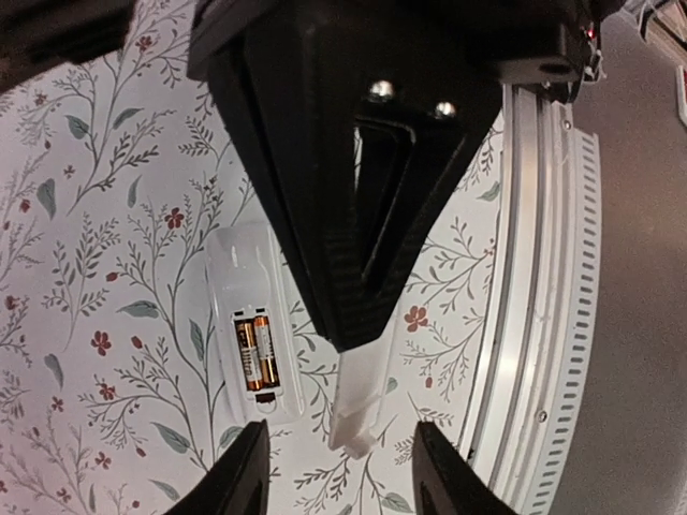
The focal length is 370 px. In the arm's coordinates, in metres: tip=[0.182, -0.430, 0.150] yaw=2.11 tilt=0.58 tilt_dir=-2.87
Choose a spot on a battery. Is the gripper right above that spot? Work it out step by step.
Battery: at (265, 348)
Spot straight below the gripper: (334, 426)
Gap right in the picture ~ -0.025 m
Gap up in the picture ~ 0.009 m
Picture right, in the arm's axes = (cos(yaw), sin(yaw)) = (cos(2.11), sin(2.11)) = (-0.513, 0.858)
Picture up, in the arm's axes = (-sin(yaw), cos(yaw)) = (-0.858, -0.513)
Move = gap right * picture right + gap up * picture up = -0.025 * (-0.513, 0.858) + 0.009 * (-0.858, -0.513) = (0.005, -0.026) m
Target = tip + move = (0.182, -0.430) + (0.005, -0.026) = (0.187, -0.456) m
Distance to move = sqrt(0.005**2 + (-0.026)**2) = 0.026 m
Lined up (within 0.02 m)? 0.026 >= 0.02, so no
